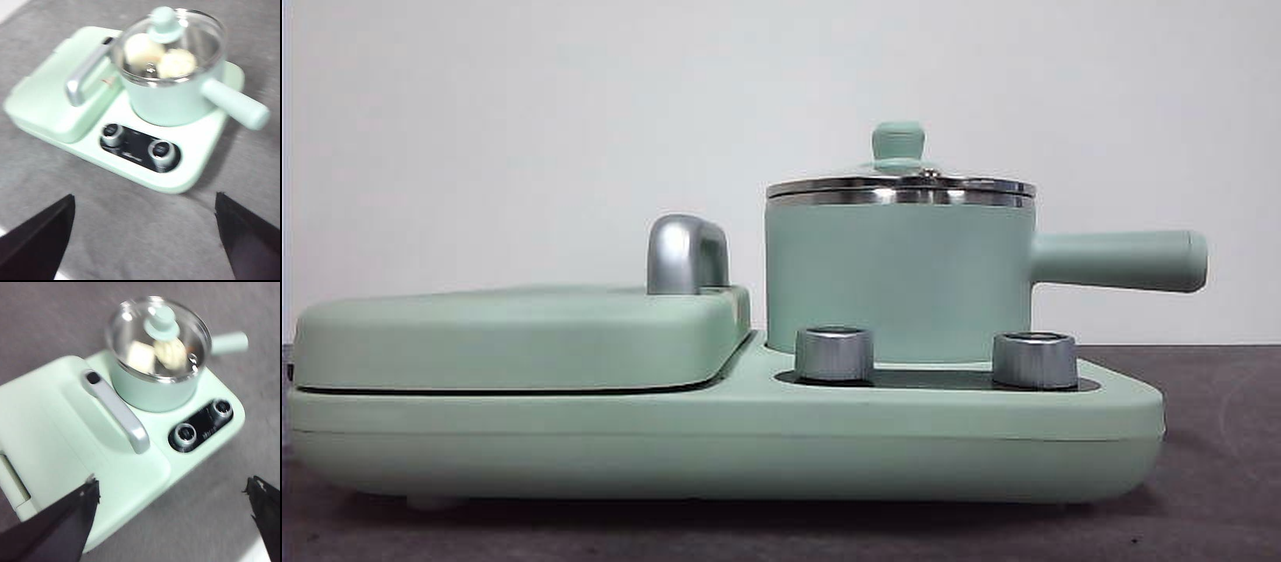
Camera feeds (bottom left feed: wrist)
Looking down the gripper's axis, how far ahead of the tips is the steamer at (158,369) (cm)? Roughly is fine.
31 centimeters
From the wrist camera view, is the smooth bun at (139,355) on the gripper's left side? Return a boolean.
true
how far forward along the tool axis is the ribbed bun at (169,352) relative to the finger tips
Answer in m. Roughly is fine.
0.30 meters
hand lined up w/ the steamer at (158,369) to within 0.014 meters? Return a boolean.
false
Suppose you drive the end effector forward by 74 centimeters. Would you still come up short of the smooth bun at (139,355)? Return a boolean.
false
